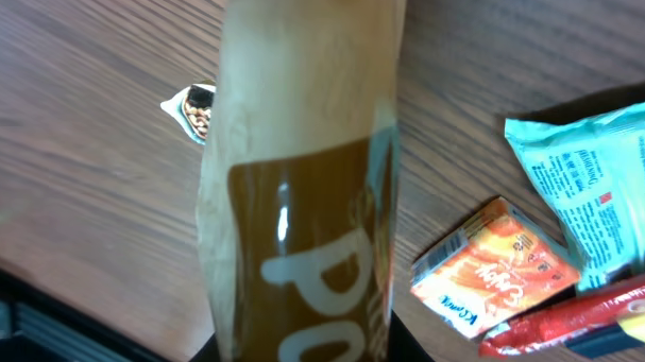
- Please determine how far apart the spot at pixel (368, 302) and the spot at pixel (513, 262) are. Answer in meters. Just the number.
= 0.160
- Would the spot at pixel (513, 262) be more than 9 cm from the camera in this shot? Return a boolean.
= true
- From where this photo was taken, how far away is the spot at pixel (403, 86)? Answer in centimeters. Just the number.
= 17.6
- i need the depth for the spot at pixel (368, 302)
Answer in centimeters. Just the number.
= 5.7
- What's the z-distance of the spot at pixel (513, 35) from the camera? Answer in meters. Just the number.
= 0.155
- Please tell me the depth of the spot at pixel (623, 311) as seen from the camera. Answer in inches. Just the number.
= 7.3
